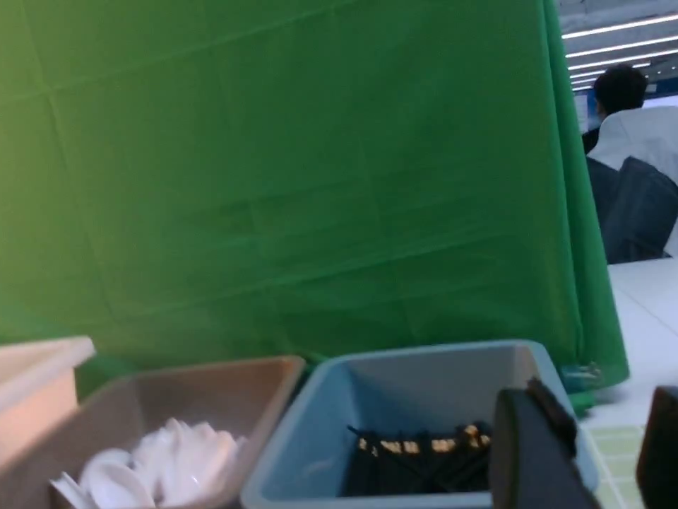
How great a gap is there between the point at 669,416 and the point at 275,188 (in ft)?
1.845

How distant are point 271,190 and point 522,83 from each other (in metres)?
0.257

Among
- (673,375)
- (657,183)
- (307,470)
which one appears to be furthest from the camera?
(657,183)

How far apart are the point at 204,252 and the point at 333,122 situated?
0.634 feet

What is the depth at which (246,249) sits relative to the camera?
26.13 inches

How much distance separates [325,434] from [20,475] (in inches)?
9.96

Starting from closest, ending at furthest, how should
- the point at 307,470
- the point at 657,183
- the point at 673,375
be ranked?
the point at 307,470 → the point at 673,375 → the point at 657,183

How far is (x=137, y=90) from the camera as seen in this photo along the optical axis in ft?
2.117

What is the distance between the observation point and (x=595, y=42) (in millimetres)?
3489

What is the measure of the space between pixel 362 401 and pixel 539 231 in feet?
0.782

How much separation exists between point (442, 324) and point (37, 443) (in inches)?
15.19

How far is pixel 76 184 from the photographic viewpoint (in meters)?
0.685

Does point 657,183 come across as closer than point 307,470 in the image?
No

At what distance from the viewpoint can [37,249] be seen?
71.5cm

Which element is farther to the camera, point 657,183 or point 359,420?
point 657,183

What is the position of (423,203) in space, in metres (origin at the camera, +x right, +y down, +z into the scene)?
(0.081, -0.049, 0.614)

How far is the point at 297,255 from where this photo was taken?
654mm

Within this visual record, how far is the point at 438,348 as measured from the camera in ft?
2.004

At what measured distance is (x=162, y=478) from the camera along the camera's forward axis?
0.573 meters

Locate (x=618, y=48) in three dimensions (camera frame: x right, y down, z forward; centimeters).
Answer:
(151.4, -111.6, 347.8)

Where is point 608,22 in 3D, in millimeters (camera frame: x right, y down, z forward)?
(1450, -1248, 3456)

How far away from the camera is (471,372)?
0.599 metres

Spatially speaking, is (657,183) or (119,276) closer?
(119,276)
